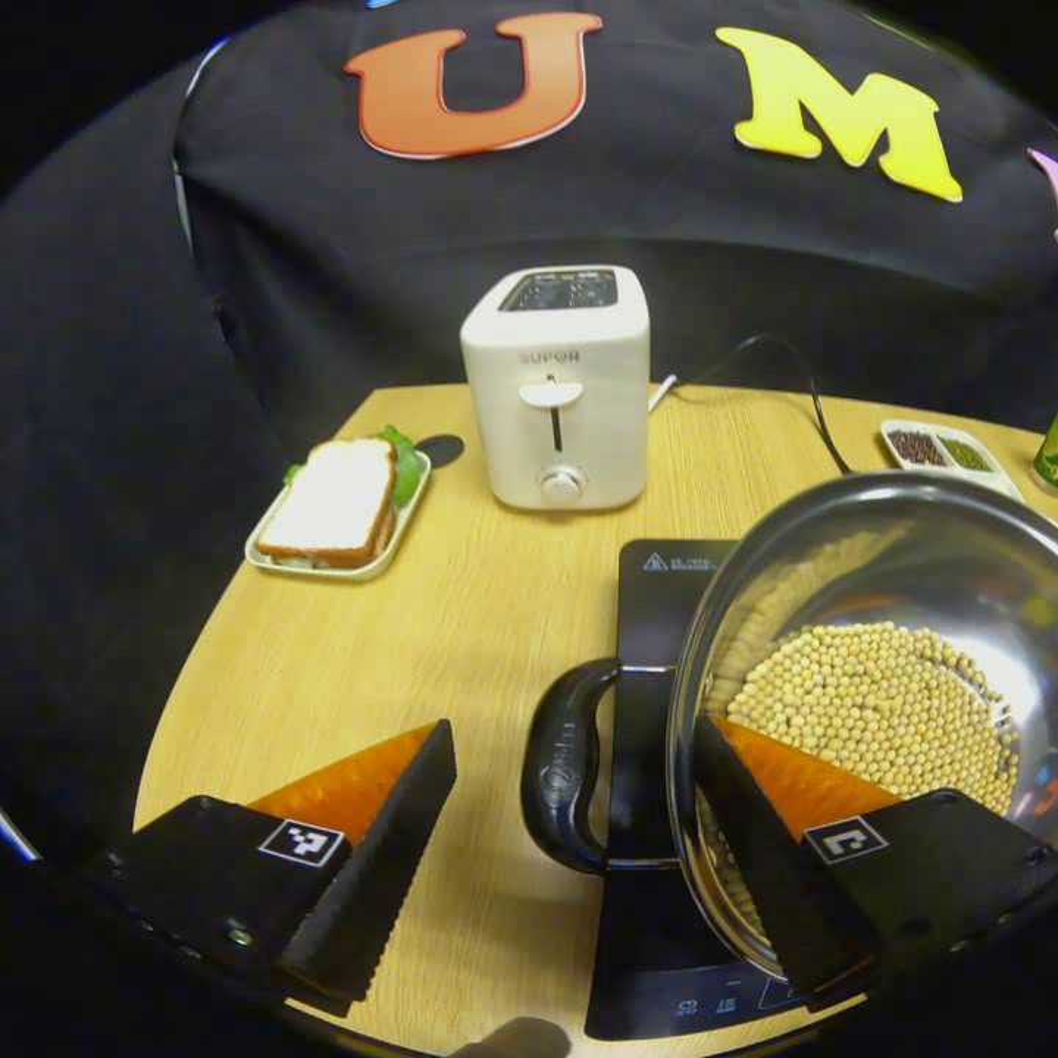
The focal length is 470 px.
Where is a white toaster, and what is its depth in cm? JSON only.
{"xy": [551, 332], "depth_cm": 24.9}
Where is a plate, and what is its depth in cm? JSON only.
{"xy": [369, 570], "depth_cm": 30.1}
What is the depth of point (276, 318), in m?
0.48
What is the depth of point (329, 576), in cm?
31.5
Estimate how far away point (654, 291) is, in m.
0.50
